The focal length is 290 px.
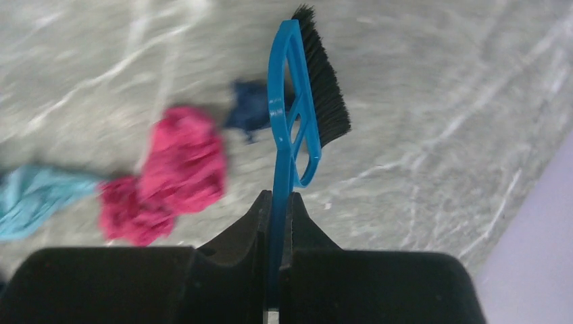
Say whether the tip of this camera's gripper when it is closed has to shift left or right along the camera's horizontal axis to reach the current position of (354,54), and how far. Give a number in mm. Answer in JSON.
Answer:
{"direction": "right", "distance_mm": 48}

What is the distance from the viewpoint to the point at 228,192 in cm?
22.7

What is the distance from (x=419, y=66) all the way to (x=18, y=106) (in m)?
0.255

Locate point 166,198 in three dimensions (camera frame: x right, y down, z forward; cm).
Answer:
(-8.3, 2.5, 19.4)

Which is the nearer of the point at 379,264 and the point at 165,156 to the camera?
the point at 379,264

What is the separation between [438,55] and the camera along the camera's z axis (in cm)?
21.6

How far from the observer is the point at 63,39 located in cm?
15.2

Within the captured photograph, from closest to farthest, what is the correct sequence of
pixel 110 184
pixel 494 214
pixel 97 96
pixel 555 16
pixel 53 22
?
pixel 53 22 < pixel 97 96 < pixel 110 184 < pixel 555 16 < pixel 494 214

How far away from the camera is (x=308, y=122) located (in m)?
0.189

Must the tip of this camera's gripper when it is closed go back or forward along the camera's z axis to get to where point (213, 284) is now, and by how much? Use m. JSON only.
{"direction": "back", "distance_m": 0.108}

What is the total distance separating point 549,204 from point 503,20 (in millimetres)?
257

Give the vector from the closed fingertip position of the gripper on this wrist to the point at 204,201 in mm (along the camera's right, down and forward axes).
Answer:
(-54, 9, 52)

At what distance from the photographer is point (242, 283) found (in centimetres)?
4.7

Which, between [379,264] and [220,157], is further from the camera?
[220,157]

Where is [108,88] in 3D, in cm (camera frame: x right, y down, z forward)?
(-10.6, -4.2, 16.9)

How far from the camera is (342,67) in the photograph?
0.201m

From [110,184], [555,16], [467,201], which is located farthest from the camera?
[467,201]

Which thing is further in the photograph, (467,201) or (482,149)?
(467,201)

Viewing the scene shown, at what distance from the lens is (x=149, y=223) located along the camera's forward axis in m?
0.201

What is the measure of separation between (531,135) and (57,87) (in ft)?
1.289

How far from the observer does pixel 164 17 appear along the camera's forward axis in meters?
0.159

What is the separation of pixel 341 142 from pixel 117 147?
0.518ft

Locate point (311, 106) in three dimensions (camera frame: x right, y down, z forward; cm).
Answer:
(1.3, -3.4, 18.8)

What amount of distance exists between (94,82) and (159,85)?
1.35 inches

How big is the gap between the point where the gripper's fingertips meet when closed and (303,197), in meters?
0.104

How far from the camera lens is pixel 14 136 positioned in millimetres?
168

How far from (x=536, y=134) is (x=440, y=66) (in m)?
0.158
